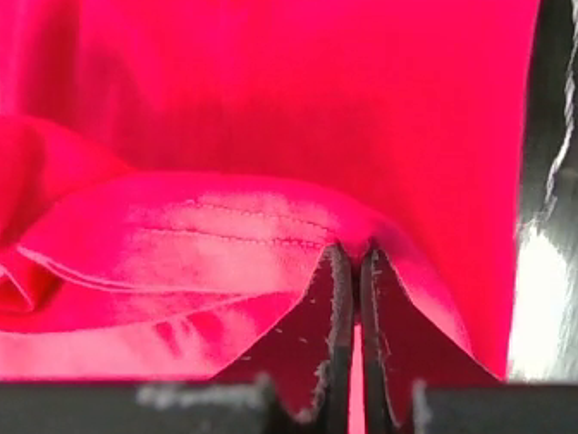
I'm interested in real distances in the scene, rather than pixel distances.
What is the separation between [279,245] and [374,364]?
0.276ft

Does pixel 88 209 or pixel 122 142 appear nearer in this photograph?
pixel 88 209

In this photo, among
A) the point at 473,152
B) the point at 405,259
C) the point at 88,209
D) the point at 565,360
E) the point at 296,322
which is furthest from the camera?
the point at 565,360

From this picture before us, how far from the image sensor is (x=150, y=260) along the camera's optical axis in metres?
0.18

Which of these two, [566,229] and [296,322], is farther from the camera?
[566,229]

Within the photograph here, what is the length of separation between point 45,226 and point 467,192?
0.418 ft

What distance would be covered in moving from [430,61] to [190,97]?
3.28 inches

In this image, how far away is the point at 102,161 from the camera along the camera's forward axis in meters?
0.22

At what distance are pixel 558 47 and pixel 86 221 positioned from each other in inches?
5.93

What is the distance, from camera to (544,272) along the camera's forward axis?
0.23 m

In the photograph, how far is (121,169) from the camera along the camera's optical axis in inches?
8.85

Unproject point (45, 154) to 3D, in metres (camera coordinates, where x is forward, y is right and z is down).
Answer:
(0.206, -0.071, -0.019)

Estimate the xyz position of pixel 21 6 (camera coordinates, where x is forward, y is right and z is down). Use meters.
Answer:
(0.248, -0.095, -0.076)

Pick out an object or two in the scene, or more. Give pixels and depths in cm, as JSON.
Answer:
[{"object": "hem", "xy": [203, 252], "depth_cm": 17.8}]

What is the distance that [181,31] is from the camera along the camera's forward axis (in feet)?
0.76

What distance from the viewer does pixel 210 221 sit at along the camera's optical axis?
17.6 centimetres

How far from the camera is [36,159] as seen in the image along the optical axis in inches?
8.00

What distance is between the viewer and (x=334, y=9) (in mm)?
212
